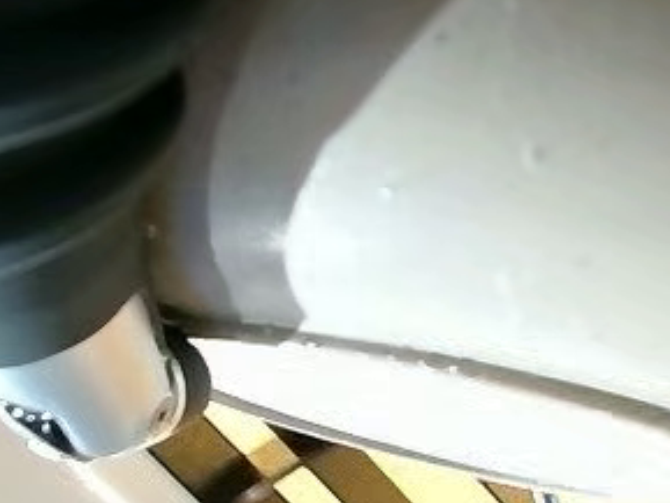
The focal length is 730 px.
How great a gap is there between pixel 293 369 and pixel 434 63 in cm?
5.6

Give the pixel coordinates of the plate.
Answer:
(617, 161)

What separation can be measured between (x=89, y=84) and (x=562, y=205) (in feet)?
0.16

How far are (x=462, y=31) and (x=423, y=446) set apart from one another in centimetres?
8.8

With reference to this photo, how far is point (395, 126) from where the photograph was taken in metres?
0.08

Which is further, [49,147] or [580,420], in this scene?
[580,420]

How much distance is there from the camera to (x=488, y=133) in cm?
8.0

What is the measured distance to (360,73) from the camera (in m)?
0.08

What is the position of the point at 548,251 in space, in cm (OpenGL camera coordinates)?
(2.3, 0.0, -8.3)

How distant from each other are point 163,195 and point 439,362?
0.04 metres

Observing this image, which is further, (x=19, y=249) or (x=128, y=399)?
(x=128, y=399)

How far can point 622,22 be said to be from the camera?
7.6 centimetres

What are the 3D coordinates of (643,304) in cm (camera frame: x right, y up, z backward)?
(3.5, -0.6, -8.5)

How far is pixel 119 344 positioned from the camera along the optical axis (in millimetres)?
96

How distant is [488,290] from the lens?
3.45 inches

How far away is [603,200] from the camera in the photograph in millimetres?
80

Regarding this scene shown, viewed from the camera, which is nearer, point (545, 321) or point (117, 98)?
point (117, 98)

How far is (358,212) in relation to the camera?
0.281ft
